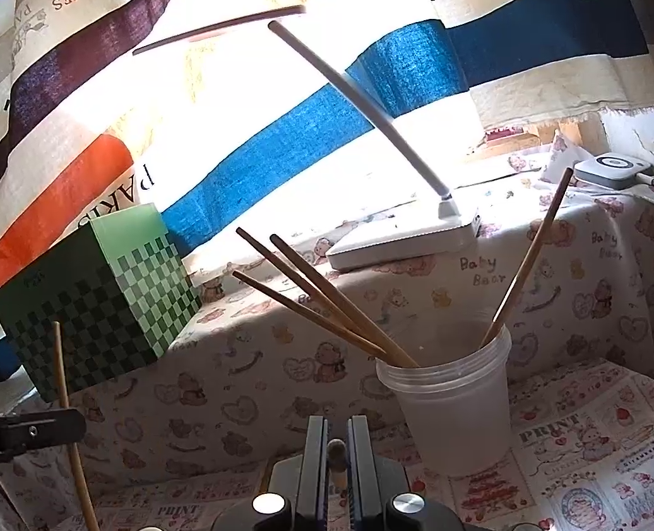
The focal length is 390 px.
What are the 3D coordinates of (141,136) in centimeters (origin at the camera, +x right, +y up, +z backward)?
(-22.3, 16.5, -41.8)

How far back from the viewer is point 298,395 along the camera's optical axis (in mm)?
330

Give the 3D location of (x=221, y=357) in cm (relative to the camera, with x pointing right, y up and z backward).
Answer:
(-9.2, -7.8, -32.3)

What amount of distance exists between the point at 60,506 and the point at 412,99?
26.33 inches

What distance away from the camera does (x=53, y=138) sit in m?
0.34

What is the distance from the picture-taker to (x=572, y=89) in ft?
0.82

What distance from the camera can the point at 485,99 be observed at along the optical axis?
0.34m

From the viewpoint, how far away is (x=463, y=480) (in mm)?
238

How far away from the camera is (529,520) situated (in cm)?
17.9

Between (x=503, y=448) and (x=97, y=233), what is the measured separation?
360 mm

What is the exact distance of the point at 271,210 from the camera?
41.4cm

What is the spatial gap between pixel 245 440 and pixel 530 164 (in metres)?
0.43

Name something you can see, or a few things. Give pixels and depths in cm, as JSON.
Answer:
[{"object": "white desk lamp", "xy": [399, 243], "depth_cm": 30.1}, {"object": "green checkered box", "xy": [103, 306], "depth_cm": 28.8}, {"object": "translucent plastic cup", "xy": [453, 407], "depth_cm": 22.4}]

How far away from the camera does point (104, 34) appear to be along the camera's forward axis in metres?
0.35

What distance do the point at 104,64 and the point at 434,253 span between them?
16.53 inches

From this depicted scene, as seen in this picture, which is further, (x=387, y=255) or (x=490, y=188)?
(x=490, y=188)

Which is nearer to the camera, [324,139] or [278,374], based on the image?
[278,374]

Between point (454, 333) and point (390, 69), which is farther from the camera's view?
point (454, 333)
